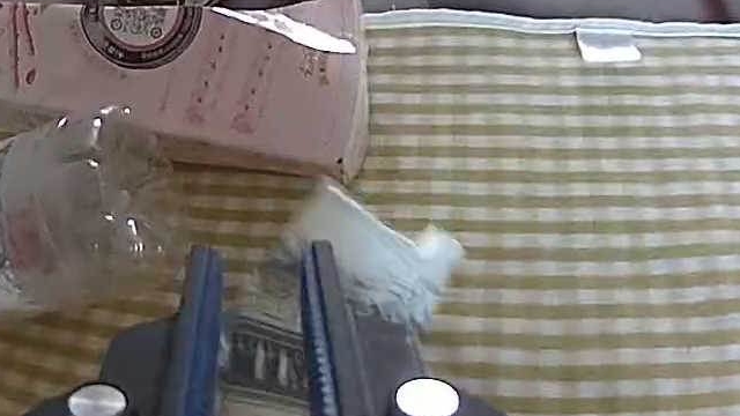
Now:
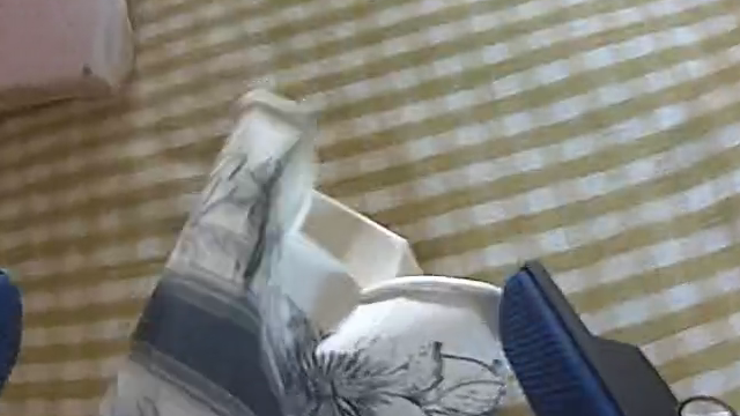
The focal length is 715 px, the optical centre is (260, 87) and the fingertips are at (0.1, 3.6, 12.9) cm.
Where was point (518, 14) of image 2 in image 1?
[675, 214]
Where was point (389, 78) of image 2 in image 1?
[573, 236]
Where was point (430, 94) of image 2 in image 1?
[601, 257]
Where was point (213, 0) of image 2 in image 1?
[441, 132]
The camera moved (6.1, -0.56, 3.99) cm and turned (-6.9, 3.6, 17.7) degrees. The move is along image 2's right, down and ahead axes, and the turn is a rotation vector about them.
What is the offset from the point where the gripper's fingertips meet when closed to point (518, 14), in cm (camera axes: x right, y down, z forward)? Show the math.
Match in image 1: (675, 214)
Lens distortion: too large to triangulate
Depth ≈ 17.6 cm
Right of the camera ≈ 6.7 cm
Down from the camera ≈ -1.9 cm
From the fingertips = (right, down, depth) − fingertips = (6.7, -1.9, 17.6) − (0.1, 3.6, 12.9) = (6.6, -5.5, 4.7) cm
Between the fingers? no
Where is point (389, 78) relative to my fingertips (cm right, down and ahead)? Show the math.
Match in image 1: (573, 236)
Lens distortion: too large to triangulate
Depth ≈ 18.1 cm
Right of the camera = (x − centre x) × depth ÷ focal length = (389 − 260) × 18.1 ÷ 715 = 3.3 cm
Down from the camera = (y − centre y) × depth ÷ focal length = (78 − 87) × 18.1 ÷ 715 = -0.2 cm
From the fingertips = (right, down, depth) − fingertips = (3.3, -0.2, 18.1) − (0.1, 3.6, 12.9) = (3.2, -3.8, 5.2) cm
Between the fingers? no
